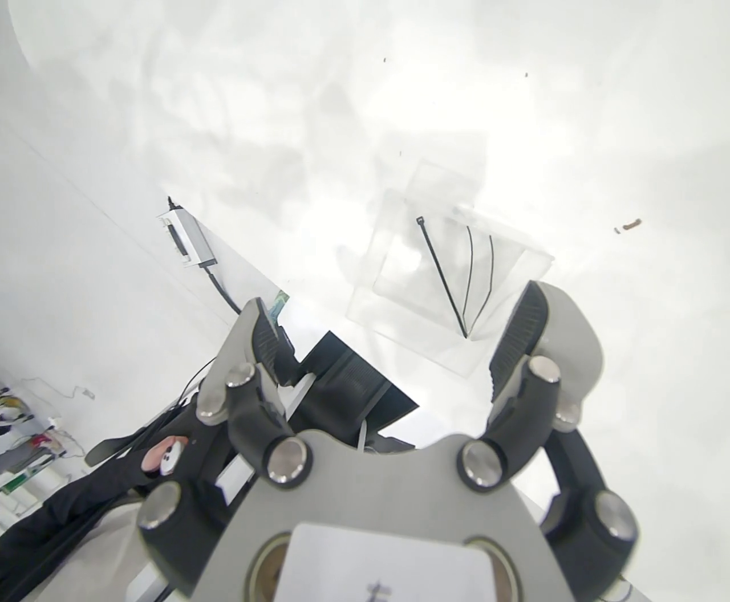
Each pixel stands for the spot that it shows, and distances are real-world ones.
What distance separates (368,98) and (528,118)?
3.76 inches

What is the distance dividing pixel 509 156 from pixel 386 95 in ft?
0.28

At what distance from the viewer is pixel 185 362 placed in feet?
5.27

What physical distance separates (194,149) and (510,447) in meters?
0.29

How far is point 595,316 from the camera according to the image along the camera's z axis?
16.7cm

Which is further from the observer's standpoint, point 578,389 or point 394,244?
point 394,244

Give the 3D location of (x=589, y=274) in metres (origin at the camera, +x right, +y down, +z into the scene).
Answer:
(0.127, -0.005, 0.159)

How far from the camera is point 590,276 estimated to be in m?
0.16

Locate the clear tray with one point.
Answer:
(394, 267)

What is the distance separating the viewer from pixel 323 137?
0.18m

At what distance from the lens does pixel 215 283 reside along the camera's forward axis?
4.047 feet

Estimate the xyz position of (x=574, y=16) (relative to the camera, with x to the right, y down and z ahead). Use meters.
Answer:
(0.089, -0.126, 0.121)

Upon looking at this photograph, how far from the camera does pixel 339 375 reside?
0.69 metres

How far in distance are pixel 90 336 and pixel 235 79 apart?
274.0 cm

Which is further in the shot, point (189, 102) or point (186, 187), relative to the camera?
point (186, 187)

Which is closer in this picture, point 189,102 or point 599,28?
point 599,28

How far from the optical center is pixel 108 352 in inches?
73.93

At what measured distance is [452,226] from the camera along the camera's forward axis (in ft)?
0.57
